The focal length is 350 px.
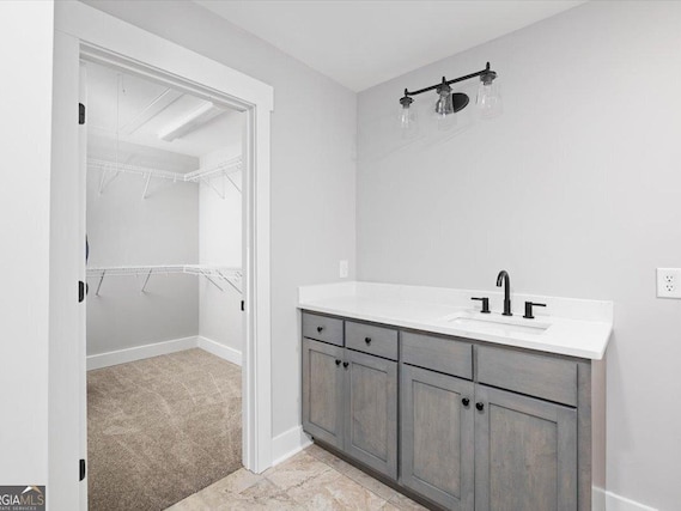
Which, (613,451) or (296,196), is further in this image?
(296,196)

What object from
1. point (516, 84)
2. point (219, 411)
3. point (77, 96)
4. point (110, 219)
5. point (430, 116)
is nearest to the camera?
point (77, 96)

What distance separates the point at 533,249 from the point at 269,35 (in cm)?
190

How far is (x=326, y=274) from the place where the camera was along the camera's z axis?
8.03 feet

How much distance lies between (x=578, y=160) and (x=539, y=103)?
38 centimetres

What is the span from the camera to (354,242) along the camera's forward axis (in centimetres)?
269

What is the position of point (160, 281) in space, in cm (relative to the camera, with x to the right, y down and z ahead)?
(-215, 31, 424)

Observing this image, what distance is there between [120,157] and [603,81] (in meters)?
4.30

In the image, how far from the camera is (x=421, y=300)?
89.8 inches

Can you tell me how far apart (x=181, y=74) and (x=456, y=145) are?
156 centimetres

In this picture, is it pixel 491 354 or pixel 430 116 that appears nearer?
pixel 491 354

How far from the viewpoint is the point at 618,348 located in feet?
5.20

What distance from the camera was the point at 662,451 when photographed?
4.82 feet

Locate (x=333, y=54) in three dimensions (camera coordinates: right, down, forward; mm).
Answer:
(-41, -1263, 2178)

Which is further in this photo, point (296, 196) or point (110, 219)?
point (110, 219)

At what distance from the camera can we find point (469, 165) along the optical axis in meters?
2.08

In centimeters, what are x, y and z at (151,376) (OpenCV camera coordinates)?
(-187, 120, 351)

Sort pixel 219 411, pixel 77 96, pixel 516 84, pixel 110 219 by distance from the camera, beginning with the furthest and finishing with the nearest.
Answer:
pixel 110 219 > pixel 219 411 > pixel 516 84 > pixel 77 96

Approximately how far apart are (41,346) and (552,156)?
217cm

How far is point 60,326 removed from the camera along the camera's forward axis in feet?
4.48

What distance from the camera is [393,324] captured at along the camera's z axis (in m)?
1.75

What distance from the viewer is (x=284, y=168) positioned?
7.09ft

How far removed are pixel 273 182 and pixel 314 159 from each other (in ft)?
1.31
